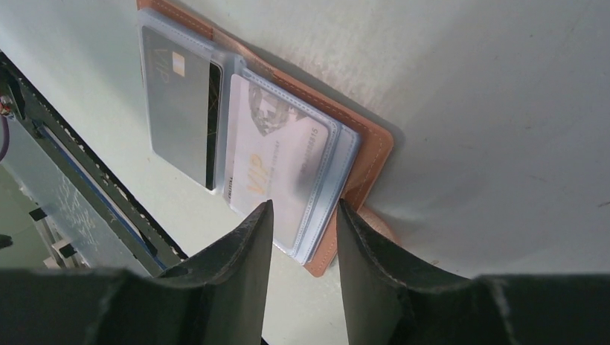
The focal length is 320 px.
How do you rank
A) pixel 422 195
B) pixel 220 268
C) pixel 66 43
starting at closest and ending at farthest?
pixel 220 268, pixel 422 195, pixel 66 43

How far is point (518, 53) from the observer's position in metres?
0.087

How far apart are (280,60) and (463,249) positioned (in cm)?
10.9

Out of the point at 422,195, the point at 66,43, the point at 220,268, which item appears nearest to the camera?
the point at 220,268

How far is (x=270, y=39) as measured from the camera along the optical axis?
13.7 cm

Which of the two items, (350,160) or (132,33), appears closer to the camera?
(350,160)

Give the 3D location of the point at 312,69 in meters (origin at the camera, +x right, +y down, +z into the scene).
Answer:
(0.003, -0.042, 0.131)

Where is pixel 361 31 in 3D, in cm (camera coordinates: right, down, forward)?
(2.0, -4.9, 11.1)

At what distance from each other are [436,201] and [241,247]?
0.254 feet

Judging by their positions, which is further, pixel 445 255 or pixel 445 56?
pixel 445 255

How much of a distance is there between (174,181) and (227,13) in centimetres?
15.5

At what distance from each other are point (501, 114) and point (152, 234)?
348mm

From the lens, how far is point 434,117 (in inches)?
4.32

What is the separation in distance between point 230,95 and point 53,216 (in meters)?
0.780

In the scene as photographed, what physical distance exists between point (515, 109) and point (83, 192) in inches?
19.68

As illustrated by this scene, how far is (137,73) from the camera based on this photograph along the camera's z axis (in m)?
0.217

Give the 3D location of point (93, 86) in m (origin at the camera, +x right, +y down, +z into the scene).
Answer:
(-0.179, -0.073, 0.270)

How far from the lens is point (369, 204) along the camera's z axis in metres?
0.145

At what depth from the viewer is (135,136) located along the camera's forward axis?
10.42 inches

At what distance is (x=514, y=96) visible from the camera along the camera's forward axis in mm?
93

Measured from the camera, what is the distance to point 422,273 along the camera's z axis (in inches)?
2.76

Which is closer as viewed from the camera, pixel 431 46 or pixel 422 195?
pixel 431 46

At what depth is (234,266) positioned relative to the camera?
0.252 feet
